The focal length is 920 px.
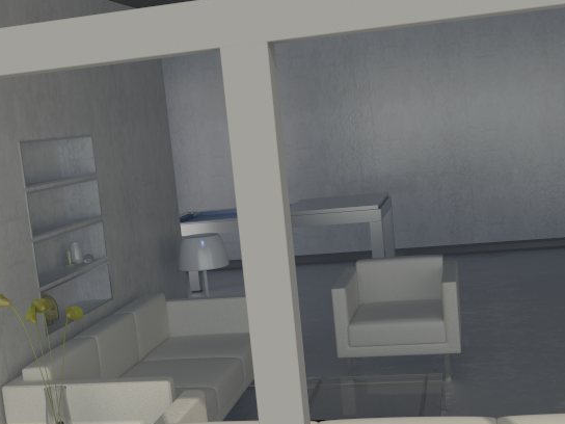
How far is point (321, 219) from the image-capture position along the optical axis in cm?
795

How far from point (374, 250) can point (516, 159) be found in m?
2.79

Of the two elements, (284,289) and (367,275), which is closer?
(284,289)

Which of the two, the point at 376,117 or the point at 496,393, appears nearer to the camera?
the point at 496,393

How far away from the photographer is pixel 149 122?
6.43 metres

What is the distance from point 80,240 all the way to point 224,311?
988 mm

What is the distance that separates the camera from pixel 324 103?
10233 mm

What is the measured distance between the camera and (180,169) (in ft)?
34.9

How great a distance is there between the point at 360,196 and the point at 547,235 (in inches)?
95.6

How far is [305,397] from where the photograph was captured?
0.99m

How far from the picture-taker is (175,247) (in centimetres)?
676

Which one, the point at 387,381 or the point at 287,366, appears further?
the point at 387,381

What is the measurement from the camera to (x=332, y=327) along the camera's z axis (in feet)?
23.7

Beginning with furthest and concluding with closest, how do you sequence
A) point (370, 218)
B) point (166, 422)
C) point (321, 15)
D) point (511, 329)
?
point (370, 218)
point (511, 329)
point (166, 422)
point (321, 15)

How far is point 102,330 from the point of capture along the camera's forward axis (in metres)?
4.76

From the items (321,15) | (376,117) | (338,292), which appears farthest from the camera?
(376,117)

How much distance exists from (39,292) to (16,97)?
97 cm

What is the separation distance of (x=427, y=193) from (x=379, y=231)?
2417 mm

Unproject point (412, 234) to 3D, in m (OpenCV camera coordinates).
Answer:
(1.43, 0.25, 10.22)

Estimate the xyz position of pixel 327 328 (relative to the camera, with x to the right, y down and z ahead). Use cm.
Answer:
(35, 92, 720)

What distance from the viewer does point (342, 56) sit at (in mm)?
10139

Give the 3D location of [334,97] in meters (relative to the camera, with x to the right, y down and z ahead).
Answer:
(0.57, -1.25, 10.20)

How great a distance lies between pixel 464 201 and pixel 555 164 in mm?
992
